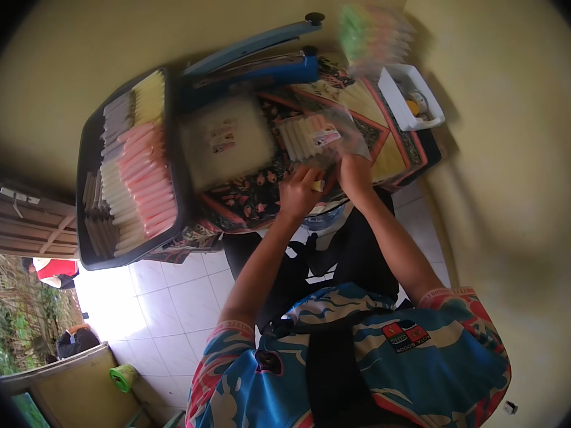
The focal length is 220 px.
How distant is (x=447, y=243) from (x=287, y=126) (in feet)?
2.590

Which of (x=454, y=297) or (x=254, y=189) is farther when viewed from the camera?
(x=254, y=189)

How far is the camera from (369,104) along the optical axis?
1.756ft

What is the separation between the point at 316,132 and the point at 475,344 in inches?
20.55

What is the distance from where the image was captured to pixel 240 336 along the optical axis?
333 mm

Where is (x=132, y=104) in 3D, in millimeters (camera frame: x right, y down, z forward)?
(-429, -304, 442)

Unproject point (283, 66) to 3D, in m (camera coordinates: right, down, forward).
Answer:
(-0.008, -0.391, 0.486)

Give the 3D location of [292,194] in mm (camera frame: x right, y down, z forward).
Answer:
(13, -38, 428)

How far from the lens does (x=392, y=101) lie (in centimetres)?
49.6

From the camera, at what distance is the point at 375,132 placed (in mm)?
512

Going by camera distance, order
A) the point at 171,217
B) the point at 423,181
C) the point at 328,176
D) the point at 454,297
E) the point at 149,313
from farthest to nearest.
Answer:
the point at 149,313
the point at 423,181
the point at 328,176
the point at 171,217
the point at 454,297

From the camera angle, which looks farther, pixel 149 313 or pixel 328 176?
pixel 149 313

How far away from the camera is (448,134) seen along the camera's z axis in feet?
1.876

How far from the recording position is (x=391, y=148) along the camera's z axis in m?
0.499

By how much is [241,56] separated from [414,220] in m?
0.982

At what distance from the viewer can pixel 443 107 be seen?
0.533 meters

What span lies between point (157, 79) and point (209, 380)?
0.670 meters

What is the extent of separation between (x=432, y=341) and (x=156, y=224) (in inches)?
20.54

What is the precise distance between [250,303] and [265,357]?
0.566ft

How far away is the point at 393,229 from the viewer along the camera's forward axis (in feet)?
1.307

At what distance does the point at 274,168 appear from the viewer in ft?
1.678

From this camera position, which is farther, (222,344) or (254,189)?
(254,189)

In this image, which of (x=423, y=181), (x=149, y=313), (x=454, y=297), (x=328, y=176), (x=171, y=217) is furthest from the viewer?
(x=149, y=313)
